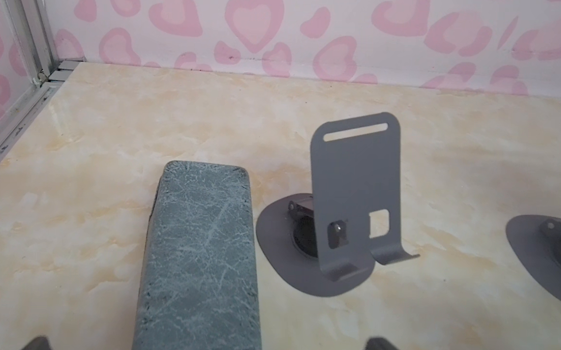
(1) Where along the depth axis is pixel (209, 44), counting from the camera?
[A] 16.1 cm
[B] 9.9 cm
[C] 26.3 cm
[D] 42.8 cm
Solution: [D] 42.8 cm
(2) How far does pixel (514, 20) lie from the point of view of this shot?
[A] 182.5 cm
[B] 91.2 cm
[C] 45.6 cm
[D] 22.8 cm
Solution: [C] 45.6 cm
(3) How far back from the lens is pixel (229, 276)?
[A] 86.6 cm
[B] 40.3 cm
[C] 18.8 cm
Solution: [C] 18.8 cm
(4) What is the distance between pixel (216, 109) and pixel (209, 44), measured point to point?
[A] 12.4 cm
[B] 17.9 cm
[C] 25.8 cm
Solution: [A] 12.4 cm
(5) In this picture, how far from the camera is pixel (278, 106)?
[A] 38.1 cm
[B] 83.2 cm
[C] 181.9 cm
[D] 17.4 cm
Solution: [A] 38.1 cm
(6) how far apart pixel (129, 241) and pixel (372, 73)
[A] 38.8 cm
[B] 83.0 cm
Solution: [A] 38.8 cm
